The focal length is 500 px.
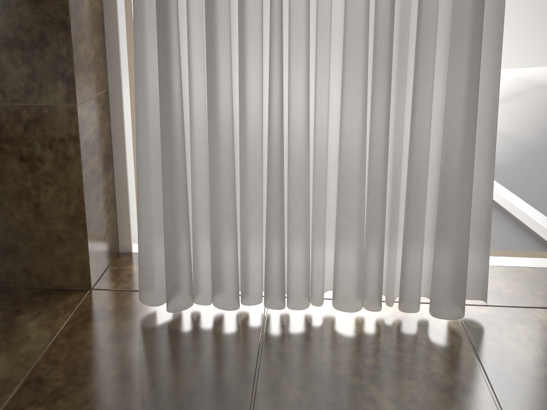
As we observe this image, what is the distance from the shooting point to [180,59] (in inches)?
29.9

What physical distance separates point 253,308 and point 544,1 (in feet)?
3.02

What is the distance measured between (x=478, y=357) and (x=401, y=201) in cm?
26

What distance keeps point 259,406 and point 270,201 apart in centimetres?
28

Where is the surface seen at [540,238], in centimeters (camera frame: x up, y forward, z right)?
(-8, 124, 64)

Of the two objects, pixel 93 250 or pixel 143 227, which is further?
pixel 93 250

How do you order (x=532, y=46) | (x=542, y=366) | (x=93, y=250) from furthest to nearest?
(x=532, y=46), (x=93, y=250), (x=542, y=366)

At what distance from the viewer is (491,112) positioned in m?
0.79

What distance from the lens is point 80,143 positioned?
89 centimetres

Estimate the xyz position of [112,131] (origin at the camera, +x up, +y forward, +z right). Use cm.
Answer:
(15, 102, -33)

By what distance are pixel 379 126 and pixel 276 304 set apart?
0.35 meters

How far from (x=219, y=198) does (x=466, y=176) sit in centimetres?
39

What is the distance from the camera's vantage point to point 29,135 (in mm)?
886

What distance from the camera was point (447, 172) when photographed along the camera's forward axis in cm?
79

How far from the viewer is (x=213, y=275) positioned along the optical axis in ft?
2.94

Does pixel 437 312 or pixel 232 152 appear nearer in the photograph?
pixel 232 152

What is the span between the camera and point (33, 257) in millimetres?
986

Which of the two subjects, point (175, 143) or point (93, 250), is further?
point (93, 250)

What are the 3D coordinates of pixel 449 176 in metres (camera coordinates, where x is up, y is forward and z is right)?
(0.04, 0.79, 0.27)

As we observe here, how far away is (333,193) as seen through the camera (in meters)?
0.88

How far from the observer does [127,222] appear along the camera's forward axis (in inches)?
43.4

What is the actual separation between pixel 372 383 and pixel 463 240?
0.26 metres

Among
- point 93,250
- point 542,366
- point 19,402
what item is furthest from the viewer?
point 93,250
